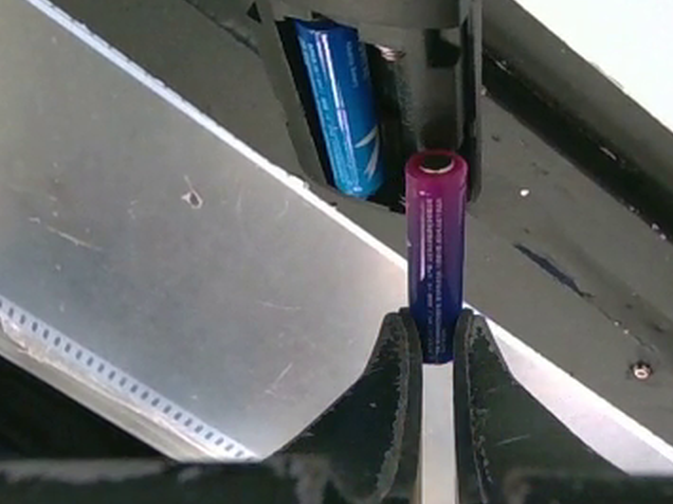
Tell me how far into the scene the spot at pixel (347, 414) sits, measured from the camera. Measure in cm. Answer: Roughly 9.1 cm from the viewpoint.
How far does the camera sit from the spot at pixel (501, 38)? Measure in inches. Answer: About 11.8 in from the camera.
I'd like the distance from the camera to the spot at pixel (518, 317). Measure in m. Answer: Depth: 0.402 m.
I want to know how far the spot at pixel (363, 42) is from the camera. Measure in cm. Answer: I'd estimate 11.2 cm.
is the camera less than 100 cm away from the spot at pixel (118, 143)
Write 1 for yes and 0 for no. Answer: 1
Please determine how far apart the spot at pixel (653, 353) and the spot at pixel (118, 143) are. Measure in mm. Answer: Around 323 mm, point to point.
